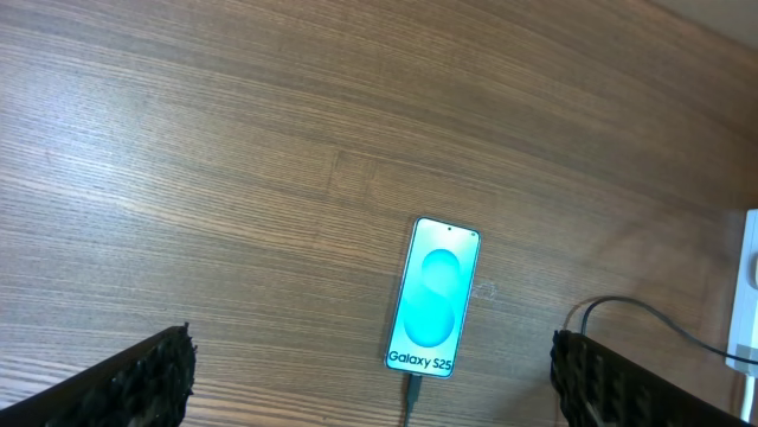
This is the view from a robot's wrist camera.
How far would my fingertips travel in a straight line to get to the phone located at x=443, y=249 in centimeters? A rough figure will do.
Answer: Approx. 29 centimetres.
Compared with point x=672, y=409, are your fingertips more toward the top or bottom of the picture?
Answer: Top.
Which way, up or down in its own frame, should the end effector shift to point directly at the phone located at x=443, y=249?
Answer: Down.
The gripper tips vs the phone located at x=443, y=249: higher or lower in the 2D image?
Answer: Lower.
